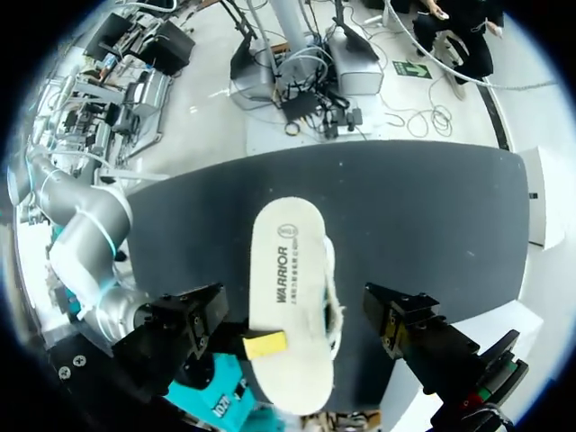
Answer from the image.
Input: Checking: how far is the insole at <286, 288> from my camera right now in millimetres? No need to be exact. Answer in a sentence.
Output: The photo places the insole at <286, 288> at a depth of 161 mm.
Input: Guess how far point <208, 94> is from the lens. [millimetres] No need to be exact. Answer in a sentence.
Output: The depth of point <208, 94> is 1143 mm.
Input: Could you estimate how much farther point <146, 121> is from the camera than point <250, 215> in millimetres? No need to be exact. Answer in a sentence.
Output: The depth gap between point <250, 215> and the farther point <146, 121> is 908 mm.
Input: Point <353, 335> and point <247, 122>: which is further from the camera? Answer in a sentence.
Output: Of point <353, 335> and point <247, 122>, the camera is farther from point <247, 122>.
